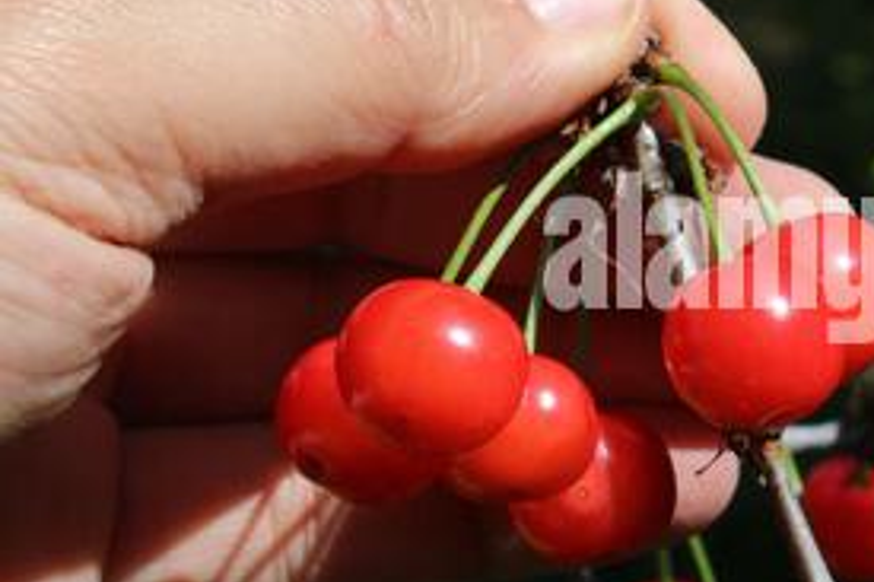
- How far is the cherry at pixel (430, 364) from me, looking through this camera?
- I'd estimate 12.0 inches.
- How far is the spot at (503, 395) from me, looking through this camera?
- I'd estimate 12.2 inches.
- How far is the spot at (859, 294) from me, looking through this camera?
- I'd estimate 12.7 inches.
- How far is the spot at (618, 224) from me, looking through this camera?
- I'd estimate 13.4 inches.
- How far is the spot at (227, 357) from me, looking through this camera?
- I'd estimate 16.5 inches.
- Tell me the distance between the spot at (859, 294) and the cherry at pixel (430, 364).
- roughly 2.1 inches
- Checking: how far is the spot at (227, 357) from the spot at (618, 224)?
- I'd say 4.0 inches.
